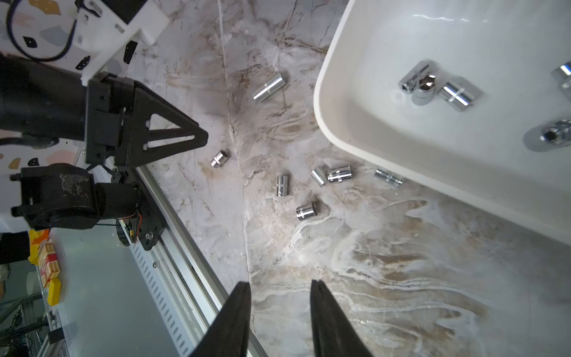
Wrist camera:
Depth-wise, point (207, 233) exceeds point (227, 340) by 0.259 meters.
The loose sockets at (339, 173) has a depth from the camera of 0.217 meters.
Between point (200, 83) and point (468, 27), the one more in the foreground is point (468, 27).
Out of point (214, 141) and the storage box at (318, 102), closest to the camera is the storage box at (318, 102).
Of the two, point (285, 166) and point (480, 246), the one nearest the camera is point (480, 246).
